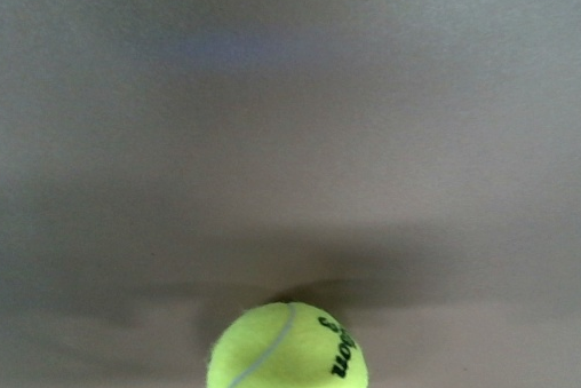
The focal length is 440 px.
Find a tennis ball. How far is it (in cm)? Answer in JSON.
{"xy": [287, 373], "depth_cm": 16.3}
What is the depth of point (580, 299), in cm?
20.3
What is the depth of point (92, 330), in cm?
21.6
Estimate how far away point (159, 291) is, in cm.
20.3
